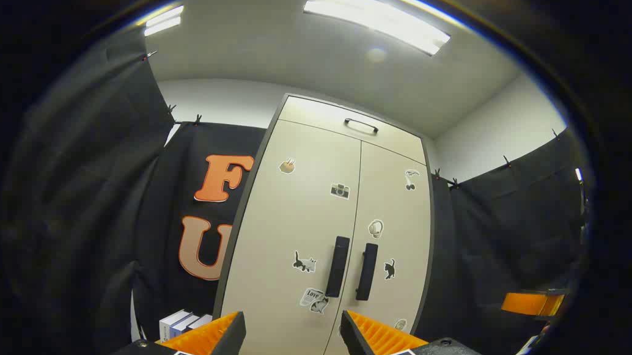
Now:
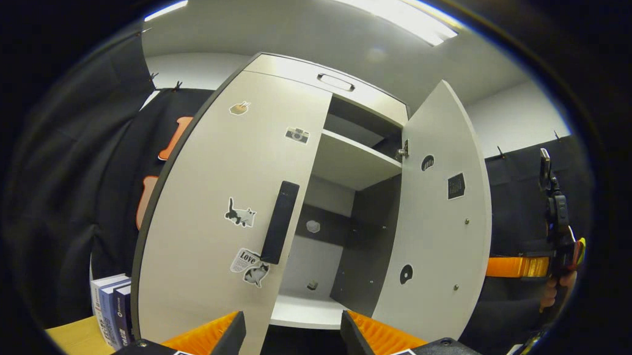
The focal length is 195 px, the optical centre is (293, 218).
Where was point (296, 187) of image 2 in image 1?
[347, 240]
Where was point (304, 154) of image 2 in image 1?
[347, 208]
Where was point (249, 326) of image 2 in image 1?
[313, 345]
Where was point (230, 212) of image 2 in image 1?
[296, 262]
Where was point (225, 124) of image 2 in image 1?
[279, 183]
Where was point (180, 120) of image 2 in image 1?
[209, 158]
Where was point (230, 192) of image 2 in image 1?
[293, 245]
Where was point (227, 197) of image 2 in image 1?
[293, 251]
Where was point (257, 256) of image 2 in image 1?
[320, 292]
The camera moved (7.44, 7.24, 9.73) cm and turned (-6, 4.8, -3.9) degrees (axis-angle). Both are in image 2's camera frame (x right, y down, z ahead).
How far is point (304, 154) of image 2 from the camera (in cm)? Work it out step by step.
Match in image 1: (347, 208)
Lens distortion: too large to triangulate
Depth: about 36.3 cm
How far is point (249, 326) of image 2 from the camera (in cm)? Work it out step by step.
Match in image 1: (313, 345)
Lens distortion: too large to triangulate
Depth: about 31.0 cm
